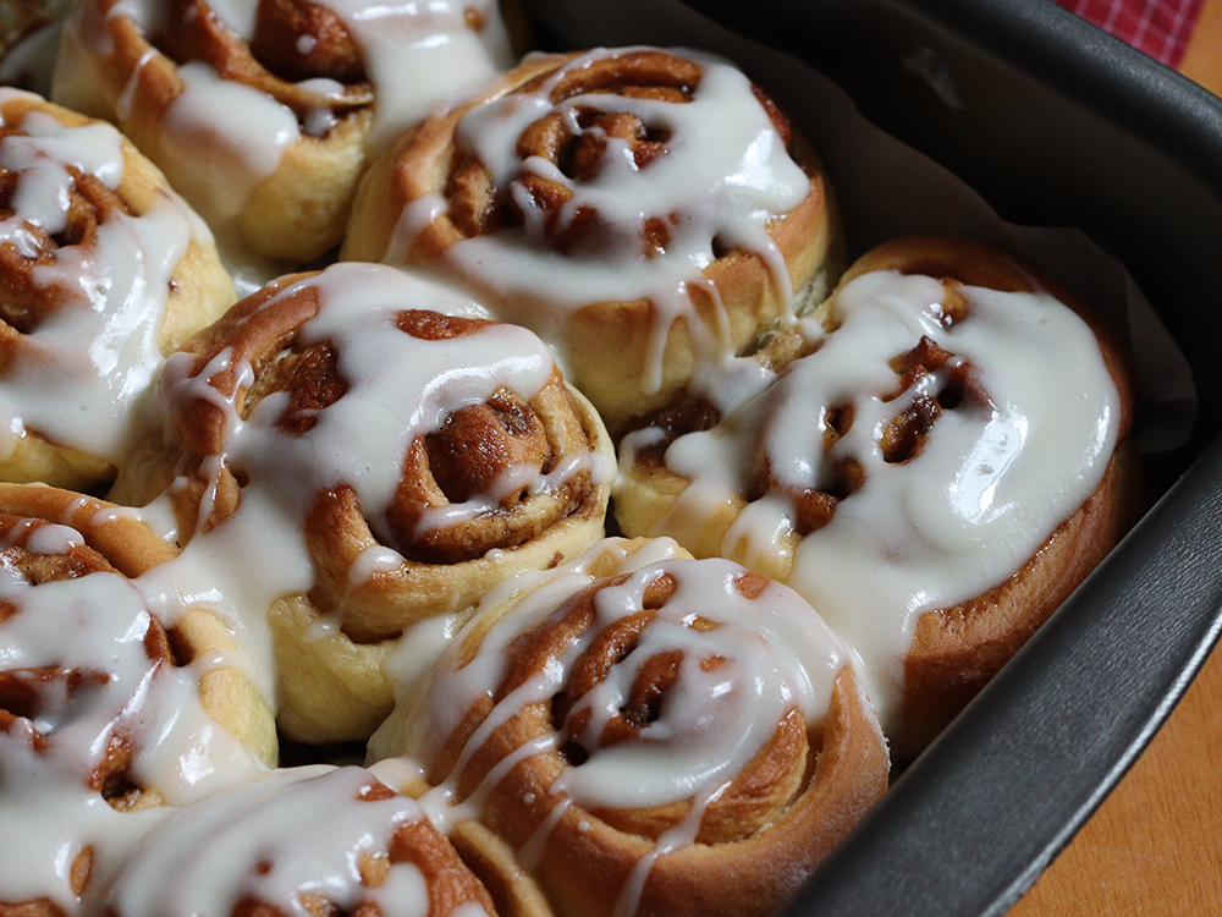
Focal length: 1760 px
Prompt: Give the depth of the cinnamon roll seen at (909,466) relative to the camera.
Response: 11.2 in

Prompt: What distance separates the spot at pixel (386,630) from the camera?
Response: 11.2 in

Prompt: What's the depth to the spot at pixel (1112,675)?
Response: 9.6 in

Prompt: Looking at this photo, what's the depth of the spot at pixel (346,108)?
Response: 13.2 in

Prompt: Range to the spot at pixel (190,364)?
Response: 11.6 in

